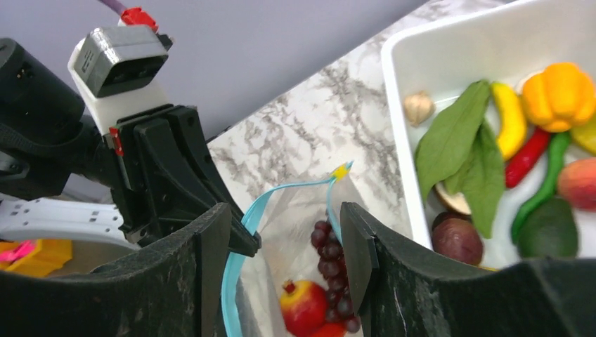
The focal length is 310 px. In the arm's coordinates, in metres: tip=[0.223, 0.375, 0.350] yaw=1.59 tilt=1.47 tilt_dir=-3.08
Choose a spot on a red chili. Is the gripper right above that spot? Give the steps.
Red chili: pixel (526, 157)
Going straight down, the gripper lands at: (373, 312)
Error right in the picture ≈ 0.238 m
Error up in the picture ≈ 0.175 m
Picture right, in the arm's axes = (cos(yaw), sin(yaw)) = (cos(1.59), sin(1.59)) = (-0.019, 1.000)
Picture up, in the arm's axes = (-sin(yaw), cos(yaw)) = (-1.000, -0.019)
Move = error right × picture right + error up × picture up = 0.238 × (-0.019, 1.000) + 0.175 × (-1.000, -0.019) = (-0.180, 0.235) m
Target = tip + move = (0.223, 0.375) + (-0.180, 0.235) = (0.043, 0.610) m
Distance to move = √((-0.180)² + 0.235²) = 0.296 m
Lined up (within 0.02 m)? 0.296 ≥ 0.02, so no
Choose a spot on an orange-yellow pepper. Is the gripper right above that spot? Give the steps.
Orange-yellow pepper: pixel (557, 90)
Going straight down, the gripper lands at: (373, 312)
Error right in the picture ≈ 0.278 m
Error up in the picture ≈ 0.229 m
Picture right, in the arm's axes = (cos(yaw), sin(yaw)) = (cos(1.59), sin(1.59)) = (-0.019, 1.000)
Picture up, in the arm's axes = (-sin(yaw), cos(yaw)) = (-1.000, -0.019)
Move = error right × picture right + error up × picture up = 0.278 × (-0.019, 1.000) + 0.229 × (-1.000, -0.019) = (-0.234, 0.274) m
Target = tip + move = (0.223, 0.375) + (-0.234, 0.274) = (-0.011, 0.649) m
Distance to move = √((-0.234)² + 0.274²) = 0.360 m
Lined up (within 0.02 m)? 0.360 ≥ 0.02, so no
